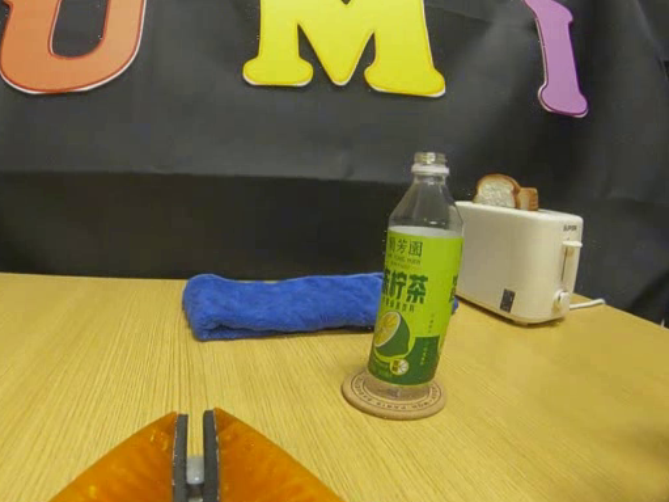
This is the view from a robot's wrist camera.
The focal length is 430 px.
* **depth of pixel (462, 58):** 64 centimeters.
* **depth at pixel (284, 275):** 63 centimeters.
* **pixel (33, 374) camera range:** 25 centimeters.
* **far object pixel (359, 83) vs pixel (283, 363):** Pixel (359, 83).
